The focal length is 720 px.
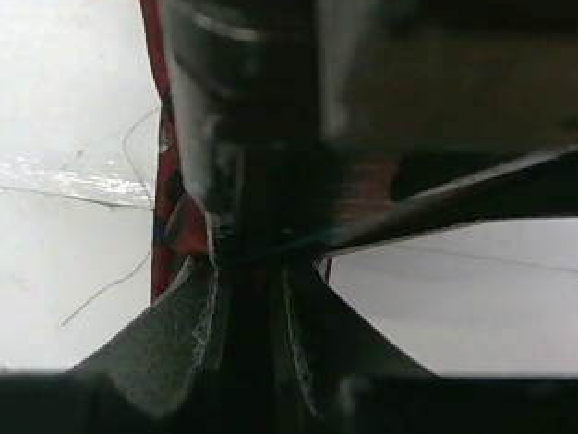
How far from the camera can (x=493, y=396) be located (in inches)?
1.36

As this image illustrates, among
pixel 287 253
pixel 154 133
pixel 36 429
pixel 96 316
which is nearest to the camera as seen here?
pixel 36 429

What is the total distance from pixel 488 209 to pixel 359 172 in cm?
2.0

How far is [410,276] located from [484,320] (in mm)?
26

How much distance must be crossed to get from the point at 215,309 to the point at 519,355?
0.412 ft

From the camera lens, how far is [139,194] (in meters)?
0.162

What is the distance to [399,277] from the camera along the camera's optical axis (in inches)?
7.11

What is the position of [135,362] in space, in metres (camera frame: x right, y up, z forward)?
(-0.017, -0.016, 0.081)

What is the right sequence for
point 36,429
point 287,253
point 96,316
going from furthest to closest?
point 96,316, point 287,253, point 36,429

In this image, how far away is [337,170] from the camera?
0.247 ft

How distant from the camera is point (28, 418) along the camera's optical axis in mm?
33

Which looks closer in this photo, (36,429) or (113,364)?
(36,429)

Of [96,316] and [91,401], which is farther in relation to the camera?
[96,316]

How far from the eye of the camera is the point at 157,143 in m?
0.155

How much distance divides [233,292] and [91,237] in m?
0.073

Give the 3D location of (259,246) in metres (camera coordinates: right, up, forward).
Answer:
(-0.004, -0.004, 0.099)

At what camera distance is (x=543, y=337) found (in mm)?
196

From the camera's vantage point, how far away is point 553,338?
0.196m

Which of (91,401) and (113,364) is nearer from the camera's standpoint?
(91,401)

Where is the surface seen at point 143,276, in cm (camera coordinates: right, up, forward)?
(-3.5, -1.4, 17.5)

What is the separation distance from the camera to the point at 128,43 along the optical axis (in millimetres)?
141

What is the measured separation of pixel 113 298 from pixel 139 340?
0.094 metres

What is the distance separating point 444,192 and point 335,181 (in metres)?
0.015
